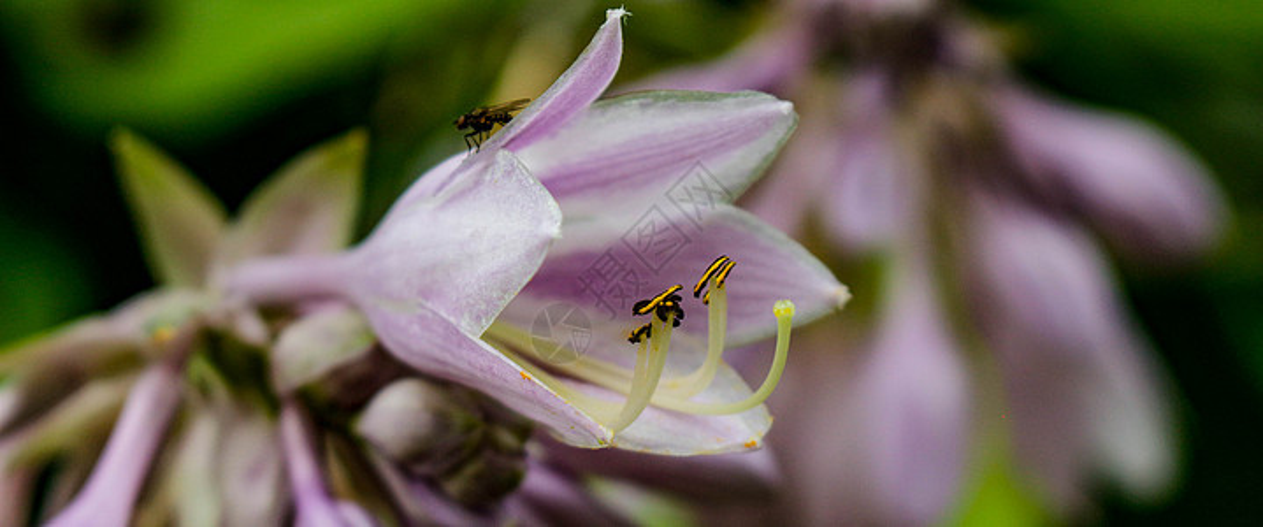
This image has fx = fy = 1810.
From this vantage point, how far off is the fly (cm)? No need to be exact. Reply in plain English.
=> Close to 12 centimetres.
